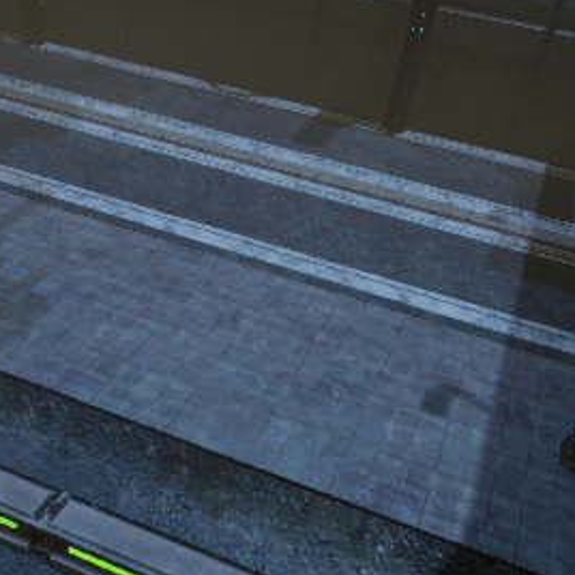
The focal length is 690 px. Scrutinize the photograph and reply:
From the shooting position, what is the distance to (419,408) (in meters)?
10.9

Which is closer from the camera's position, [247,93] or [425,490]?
[425,490]

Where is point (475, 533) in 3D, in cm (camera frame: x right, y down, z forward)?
(247, 327, 887)

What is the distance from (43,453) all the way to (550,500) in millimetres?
7379

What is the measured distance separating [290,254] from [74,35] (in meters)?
13.9

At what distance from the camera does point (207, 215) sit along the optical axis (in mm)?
15464

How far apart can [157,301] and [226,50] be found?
12.5 m

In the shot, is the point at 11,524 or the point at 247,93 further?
the point at 247,93

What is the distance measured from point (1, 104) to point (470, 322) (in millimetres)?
13716

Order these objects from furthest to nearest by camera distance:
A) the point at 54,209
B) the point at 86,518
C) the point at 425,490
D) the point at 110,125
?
the point at 110,125, the point at 54,209, the point at 425,490, the point at 86,518

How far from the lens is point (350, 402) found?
10.8m

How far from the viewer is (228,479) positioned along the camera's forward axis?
9372mm

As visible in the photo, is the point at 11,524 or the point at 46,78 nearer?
the point at 11,524

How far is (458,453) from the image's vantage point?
10.2 metres

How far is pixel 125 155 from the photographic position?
17526 millimetres

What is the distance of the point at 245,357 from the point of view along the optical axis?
37.3 feet

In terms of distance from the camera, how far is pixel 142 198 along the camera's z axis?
619 inches

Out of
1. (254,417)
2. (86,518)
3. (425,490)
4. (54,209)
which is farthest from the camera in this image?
(54,209)

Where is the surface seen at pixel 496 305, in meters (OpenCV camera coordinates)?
(3.98, 0.49, 14.00)

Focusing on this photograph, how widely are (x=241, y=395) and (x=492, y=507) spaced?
3962 mm

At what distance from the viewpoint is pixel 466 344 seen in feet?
41.6

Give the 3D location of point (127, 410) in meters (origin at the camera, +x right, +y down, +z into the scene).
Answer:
(-2.37, 1.83, 9.82)

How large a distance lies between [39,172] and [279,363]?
8.21 meters
